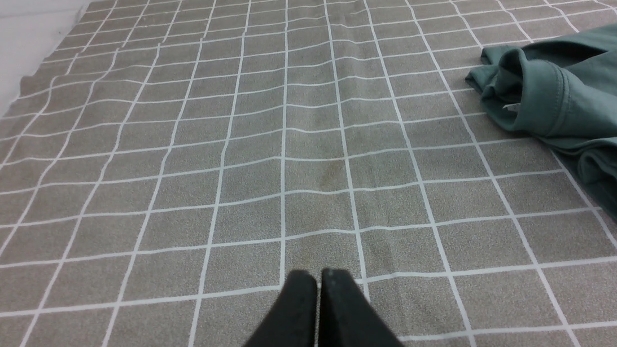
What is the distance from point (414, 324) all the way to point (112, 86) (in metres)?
0.39

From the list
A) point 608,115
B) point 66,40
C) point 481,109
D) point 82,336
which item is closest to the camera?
point 82,336

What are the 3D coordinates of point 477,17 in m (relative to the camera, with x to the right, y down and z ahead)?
(0.175, -0.162, 0.534)

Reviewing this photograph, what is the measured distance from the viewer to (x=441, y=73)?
1.510 feet

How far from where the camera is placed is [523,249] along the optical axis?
0.962 feet

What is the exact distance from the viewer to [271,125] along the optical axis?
42.4 centimetres

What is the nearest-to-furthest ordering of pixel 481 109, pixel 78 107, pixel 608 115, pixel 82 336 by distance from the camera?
pixel 82 336
pixel 608 115
pixel 481 109
pixel 78 107

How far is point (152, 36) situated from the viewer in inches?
23.85

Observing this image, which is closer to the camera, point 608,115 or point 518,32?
point 608,115

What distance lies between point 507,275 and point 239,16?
0.47m

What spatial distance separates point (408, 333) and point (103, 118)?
13.33 inches

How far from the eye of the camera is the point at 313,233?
322 mm

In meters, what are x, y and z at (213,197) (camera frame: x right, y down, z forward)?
(-0.068, 0.017, 0.363)

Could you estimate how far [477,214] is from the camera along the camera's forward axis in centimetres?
31.8

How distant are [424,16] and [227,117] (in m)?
0.26

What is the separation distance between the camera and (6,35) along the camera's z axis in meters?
0.70

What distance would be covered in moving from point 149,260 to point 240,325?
3.24 inches

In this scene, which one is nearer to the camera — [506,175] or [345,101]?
[506,175]

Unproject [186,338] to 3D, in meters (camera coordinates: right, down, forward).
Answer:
(-0.065, 0.089, 0.273)

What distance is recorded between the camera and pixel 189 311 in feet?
0.94

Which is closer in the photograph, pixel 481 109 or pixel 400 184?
pixel 400 184

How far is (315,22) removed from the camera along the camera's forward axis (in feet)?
1.91

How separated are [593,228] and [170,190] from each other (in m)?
0.28
